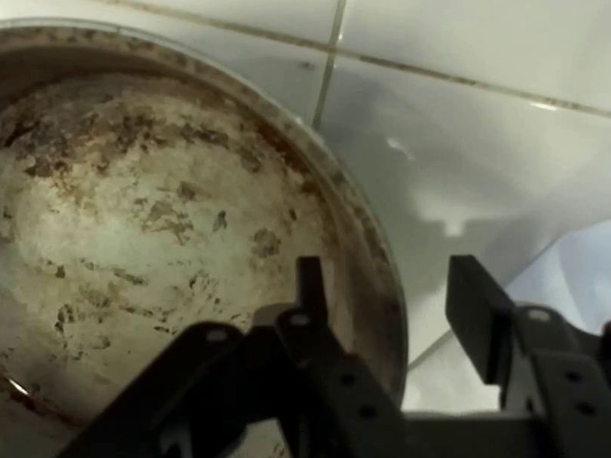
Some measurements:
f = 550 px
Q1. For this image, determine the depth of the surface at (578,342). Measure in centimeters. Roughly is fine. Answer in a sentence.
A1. The estimated depth of the surface at (578,342) from the camera is 12 cm.

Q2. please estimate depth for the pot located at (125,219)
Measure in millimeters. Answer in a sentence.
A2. In camera coordinates, the pot located at (125,219) has a depth of 183 mm.

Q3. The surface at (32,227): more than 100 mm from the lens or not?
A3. Yes.

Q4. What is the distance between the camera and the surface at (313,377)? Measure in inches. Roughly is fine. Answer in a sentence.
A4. Relative to the camera, the surface at (313,377) sits at a depth of 4 in.

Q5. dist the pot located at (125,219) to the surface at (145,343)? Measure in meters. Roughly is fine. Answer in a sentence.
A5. Between the pot located at (125,219) and the surface at (145,343), the distance is 0.05 m.

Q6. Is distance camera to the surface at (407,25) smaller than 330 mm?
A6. Yes.

